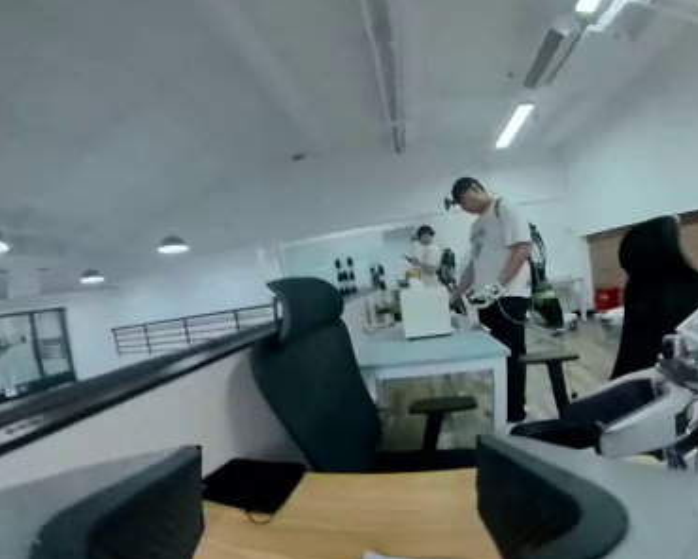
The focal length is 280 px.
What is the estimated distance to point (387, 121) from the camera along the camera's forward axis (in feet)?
12.70

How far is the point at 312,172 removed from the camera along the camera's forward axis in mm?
5098

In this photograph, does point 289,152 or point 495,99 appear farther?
point 289,152

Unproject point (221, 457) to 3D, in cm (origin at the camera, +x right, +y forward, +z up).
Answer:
(-26.0, 48.1, -36.1)

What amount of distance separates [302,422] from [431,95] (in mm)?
4125

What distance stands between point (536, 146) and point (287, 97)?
421.6cm

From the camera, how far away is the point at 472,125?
162.73 inches

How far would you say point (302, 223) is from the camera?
17.235ft

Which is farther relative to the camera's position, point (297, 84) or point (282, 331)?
point (297, 84)

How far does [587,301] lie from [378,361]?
190.24 inches

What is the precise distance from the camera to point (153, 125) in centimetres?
285.7

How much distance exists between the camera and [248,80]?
266.9 centimetres

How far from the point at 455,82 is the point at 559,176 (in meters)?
2.72

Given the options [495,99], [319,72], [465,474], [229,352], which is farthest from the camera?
[495,99]

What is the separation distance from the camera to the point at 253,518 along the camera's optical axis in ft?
1.15

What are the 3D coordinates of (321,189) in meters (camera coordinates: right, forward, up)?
(-0.491, 5.100, 1.643)

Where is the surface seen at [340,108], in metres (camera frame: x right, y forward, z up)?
(-0.105, 3.641, 2.351)

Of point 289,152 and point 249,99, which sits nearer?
point 249,99

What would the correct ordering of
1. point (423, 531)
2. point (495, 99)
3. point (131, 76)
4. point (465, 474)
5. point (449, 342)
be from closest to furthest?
point (423, 531) < point (465, 474) < point (449, 342) < point (131, 76) < point (495, 99)

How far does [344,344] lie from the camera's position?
94.1cm

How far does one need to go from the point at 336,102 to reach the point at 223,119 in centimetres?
147.2

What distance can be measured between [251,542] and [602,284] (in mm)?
5365

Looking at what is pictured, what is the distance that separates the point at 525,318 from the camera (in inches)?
62.85
